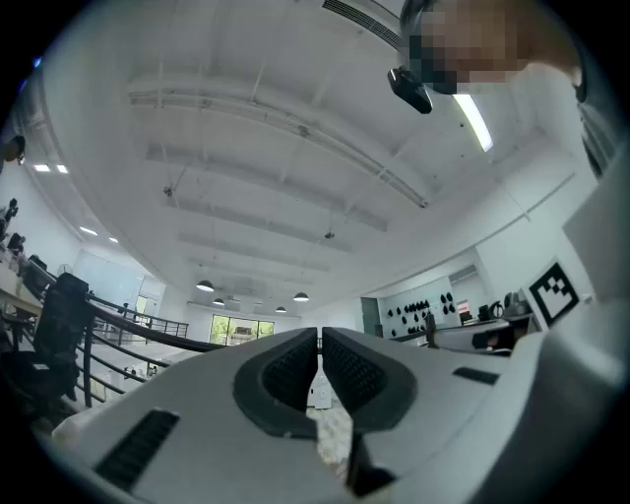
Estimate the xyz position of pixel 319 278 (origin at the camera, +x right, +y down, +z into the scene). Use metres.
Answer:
(0.123, 1.128, 6.257)

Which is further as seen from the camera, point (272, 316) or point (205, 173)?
point (272, 316)

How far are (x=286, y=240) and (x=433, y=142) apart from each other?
4045mm

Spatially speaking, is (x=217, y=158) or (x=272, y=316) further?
(x=272, y=316)

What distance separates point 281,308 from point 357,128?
7.256 meters

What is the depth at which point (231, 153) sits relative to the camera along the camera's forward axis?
206.2 cm

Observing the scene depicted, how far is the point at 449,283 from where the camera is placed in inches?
136.87

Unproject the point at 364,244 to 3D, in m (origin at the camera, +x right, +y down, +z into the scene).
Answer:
(1.529, -0.225, 4.587)

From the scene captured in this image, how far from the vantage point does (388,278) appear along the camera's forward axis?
3632 millimetres

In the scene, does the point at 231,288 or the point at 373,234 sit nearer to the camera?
the point at 373,234

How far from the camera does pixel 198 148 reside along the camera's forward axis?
185.1 centimetres

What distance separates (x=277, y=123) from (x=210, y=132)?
1164 mm

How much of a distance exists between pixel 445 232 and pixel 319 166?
2.906 m

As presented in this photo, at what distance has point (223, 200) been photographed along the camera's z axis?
9.826 feet

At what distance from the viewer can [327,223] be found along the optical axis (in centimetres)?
376.1

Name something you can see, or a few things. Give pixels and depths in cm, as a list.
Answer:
- ceiling (296,149): 211.3 cm

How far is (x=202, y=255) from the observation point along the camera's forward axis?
4.580 m

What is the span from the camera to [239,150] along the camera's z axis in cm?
203.7
